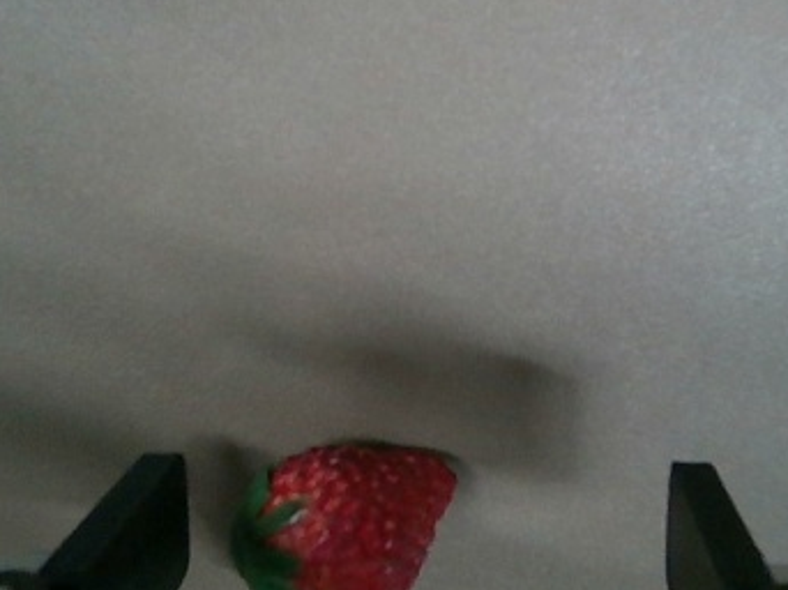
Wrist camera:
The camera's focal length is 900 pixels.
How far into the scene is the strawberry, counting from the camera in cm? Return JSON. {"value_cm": 14.8}
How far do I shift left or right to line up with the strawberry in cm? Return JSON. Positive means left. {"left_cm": 1.4}
